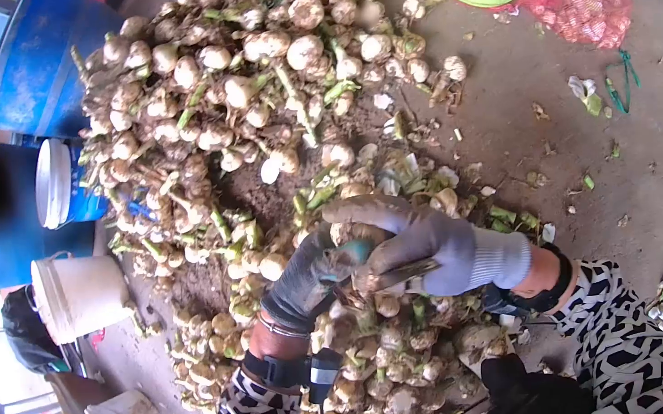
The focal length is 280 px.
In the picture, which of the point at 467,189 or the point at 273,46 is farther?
the point at 467,189

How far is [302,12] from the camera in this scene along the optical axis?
372 mm

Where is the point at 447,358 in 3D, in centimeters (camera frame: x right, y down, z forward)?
(20.6, 28.9, 43.8)

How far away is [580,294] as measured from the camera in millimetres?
197

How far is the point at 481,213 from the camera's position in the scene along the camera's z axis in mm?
469

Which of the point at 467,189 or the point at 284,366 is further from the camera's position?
the point at 467,189

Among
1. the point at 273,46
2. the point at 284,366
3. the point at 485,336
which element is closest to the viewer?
the point at 284,366

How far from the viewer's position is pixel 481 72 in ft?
1.508

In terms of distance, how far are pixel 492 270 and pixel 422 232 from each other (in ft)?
0.242

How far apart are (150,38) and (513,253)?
0.607m

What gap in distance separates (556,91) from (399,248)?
1.758 feet

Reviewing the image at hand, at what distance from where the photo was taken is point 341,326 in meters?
0.348

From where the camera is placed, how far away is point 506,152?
46.1 cm

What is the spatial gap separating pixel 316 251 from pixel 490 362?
43.2 cm

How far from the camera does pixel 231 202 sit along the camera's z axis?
0.635 m

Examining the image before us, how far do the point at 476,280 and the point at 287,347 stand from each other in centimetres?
20.8

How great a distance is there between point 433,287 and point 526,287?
4.00 inches

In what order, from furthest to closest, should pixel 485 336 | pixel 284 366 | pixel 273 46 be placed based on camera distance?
pixel 485 336, pixel 273 46, pixel 284 366

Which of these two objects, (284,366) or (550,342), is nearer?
(284,366)

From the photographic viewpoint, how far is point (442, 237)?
0.216 m

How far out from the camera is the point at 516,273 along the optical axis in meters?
0.210

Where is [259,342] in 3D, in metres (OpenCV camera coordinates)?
(-0.081, 0.150, 0.277)

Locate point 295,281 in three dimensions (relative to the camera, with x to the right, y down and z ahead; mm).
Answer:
(-37, 75, 277)
